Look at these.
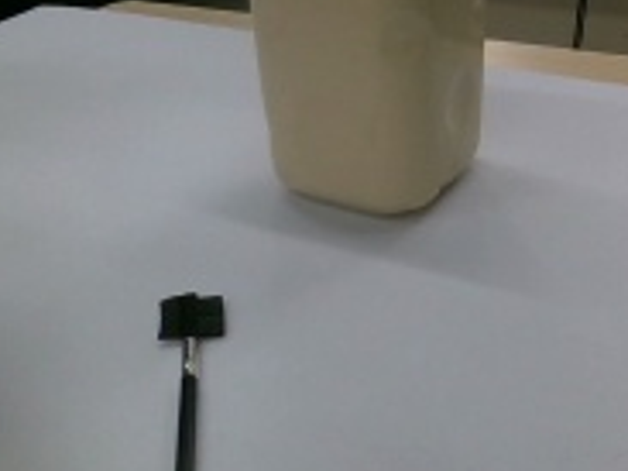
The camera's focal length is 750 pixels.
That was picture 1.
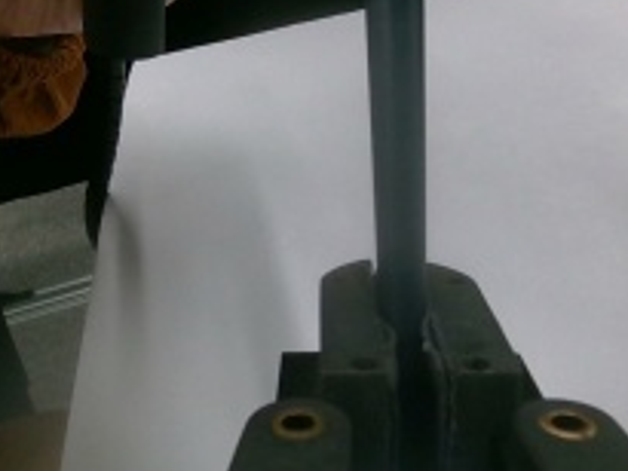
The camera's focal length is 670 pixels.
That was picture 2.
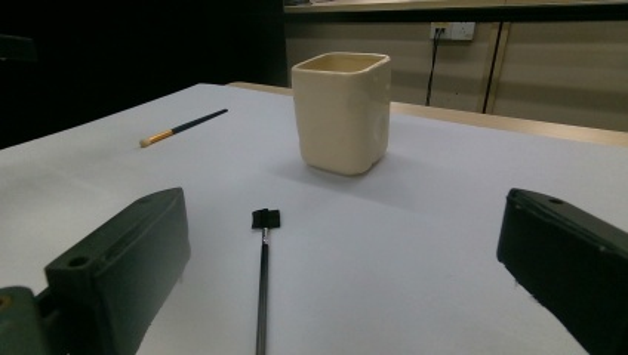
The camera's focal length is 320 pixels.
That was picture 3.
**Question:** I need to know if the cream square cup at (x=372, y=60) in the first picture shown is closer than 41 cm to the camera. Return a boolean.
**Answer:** True

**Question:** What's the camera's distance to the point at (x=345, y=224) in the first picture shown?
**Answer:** Roughly 33.8 cm

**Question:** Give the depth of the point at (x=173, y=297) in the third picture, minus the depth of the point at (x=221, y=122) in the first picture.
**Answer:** -22.3 cm

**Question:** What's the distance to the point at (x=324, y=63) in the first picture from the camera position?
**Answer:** Roughly 30.6 cm

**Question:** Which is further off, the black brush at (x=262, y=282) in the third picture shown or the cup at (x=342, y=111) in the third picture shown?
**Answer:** The cup

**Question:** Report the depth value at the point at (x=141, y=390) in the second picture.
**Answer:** Roughly 24.7 cm

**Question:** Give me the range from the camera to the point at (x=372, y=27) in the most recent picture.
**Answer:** Roughly 150.5 cm

